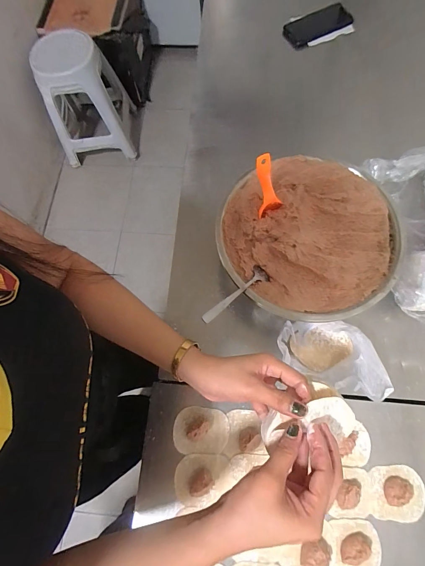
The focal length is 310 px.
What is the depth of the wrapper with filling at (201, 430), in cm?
49.6
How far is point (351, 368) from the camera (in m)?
0.45
